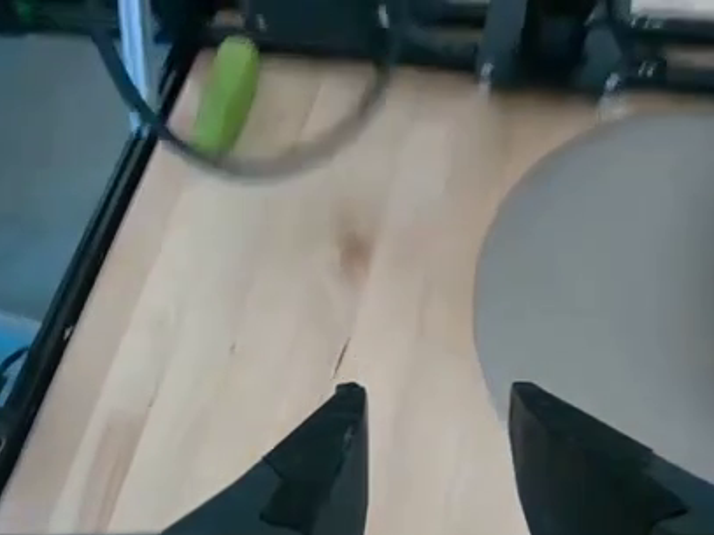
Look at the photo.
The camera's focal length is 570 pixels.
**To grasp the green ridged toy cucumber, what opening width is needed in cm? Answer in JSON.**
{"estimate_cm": 4.6}

